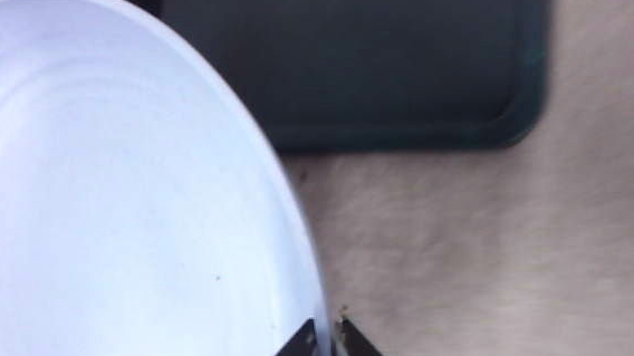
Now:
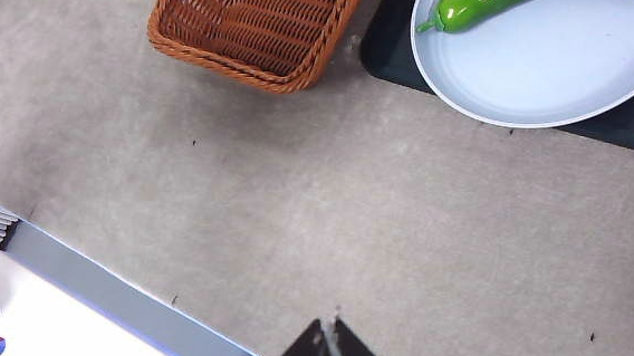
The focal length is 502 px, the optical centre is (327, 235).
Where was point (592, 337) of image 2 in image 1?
out of view
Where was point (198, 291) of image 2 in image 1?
out of view
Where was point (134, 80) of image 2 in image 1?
out of view
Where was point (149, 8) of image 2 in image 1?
out of view
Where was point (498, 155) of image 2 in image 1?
hidden
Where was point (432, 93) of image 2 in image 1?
hidden
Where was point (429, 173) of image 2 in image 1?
hidden
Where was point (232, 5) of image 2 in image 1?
out of view
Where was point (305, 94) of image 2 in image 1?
hidden
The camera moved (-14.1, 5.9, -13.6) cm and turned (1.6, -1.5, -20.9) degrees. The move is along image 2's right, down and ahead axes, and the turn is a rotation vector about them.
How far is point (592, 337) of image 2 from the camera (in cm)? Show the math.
Match in image 1: out of view, so can't triangulate
Depth ≈ 35.2 cm
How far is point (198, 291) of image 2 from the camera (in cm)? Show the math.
Match in image 1: out of view, so can't triangulate
Depth ≈ 46.6 cm
